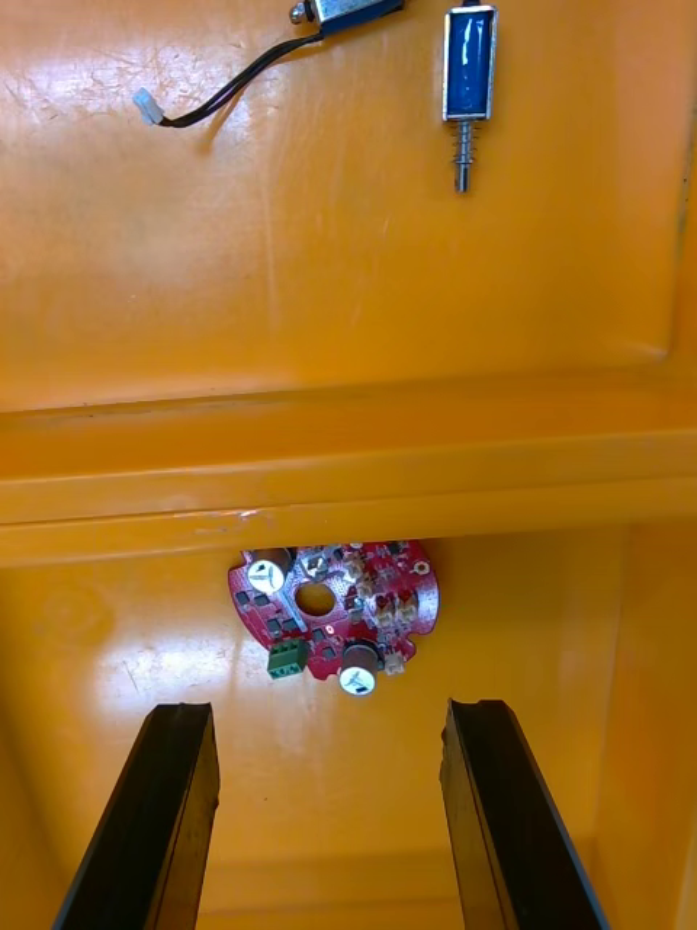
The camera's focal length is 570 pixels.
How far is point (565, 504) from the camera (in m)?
0.174
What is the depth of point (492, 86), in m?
0.193
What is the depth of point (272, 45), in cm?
18.9
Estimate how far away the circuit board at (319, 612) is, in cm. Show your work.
True span ≈ 8.8 cm
Endpoints: (242, 619), (437, 603)
Span in pixels = √((437 - 242)² + (619 - 603)²) = 196 px
Distance from the camera = focal length × true span / span in pixels = 570 × 8.8 / 196 = 25.6 cm
